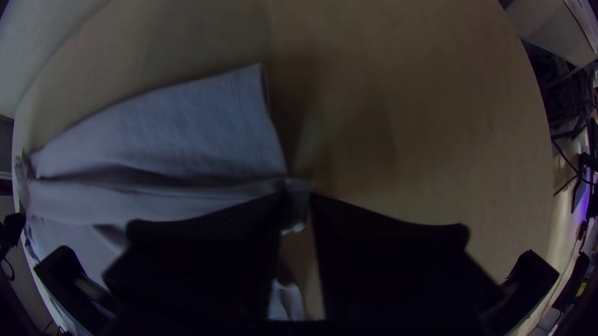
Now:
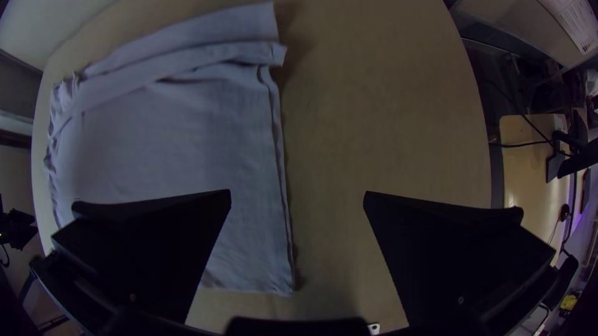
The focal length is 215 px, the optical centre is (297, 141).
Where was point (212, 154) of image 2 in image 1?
out of view
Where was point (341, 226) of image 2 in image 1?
out of view
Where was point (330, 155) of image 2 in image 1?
out of view
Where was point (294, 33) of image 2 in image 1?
[313, 147]
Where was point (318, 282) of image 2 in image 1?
out of view
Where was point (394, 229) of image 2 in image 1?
on the gripper
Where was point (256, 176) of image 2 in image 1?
out of view
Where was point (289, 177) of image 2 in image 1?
out of view
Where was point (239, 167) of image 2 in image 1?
out of view
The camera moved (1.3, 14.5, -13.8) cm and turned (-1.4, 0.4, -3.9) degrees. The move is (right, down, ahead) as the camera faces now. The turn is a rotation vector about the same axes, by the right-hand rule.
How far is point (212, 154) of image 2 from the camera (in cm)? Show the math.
Match in image 1: out of view, so can't triangulate
Depth ≈ 24.0 cm
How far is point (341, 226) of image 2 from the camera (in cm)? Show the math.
Match in image 1: out of view, so can't triangulate
Depth ≈ 22.9 cm
